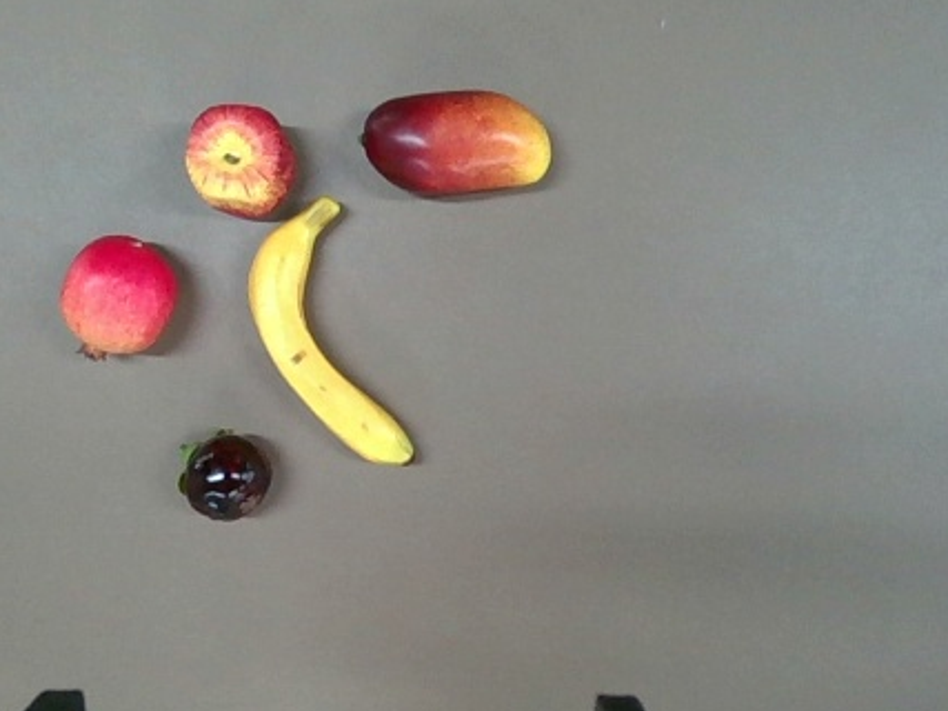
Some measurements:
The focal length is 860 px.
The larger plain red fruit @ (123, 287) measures 7.4 cm across.
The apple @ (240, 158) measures 7.0 cm across.
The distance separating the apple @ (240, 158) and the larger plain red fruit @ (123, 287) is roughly 11.2 cm.
